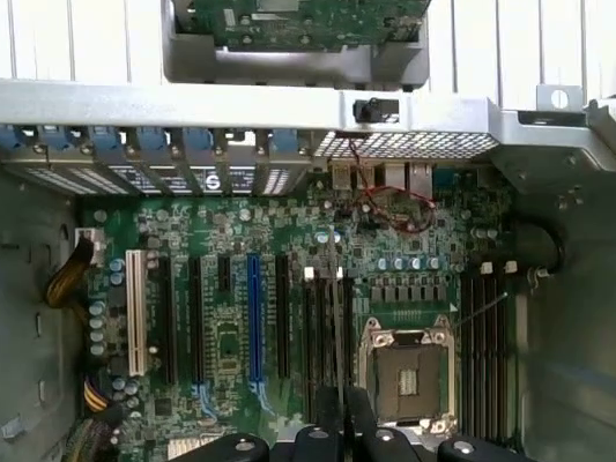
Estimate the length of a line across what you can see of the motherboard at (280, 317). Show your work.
Physical size ≈ 27.8 cm
Endpoints: (87, 339), (459, 297)
Size in pixels = sqrt((459 - 87)^2 + (339 - 297)^2) = 374 px
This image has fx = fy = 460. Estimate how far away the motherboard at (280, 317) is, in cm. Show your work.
Distance = focal length * physical size / size in pixels = 460 * 27.8 / 374 = 34.2 cm
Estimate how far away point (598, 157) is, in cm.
22.5
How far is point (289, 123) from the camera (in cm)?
18.5
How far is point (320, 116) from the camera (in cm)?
18.7
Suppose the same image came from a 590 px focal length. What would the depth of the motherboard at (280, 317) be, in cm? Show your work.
Distance = focal length * physical size / size in pixels = 590 * 27.8 / 374 = 43.9 cm
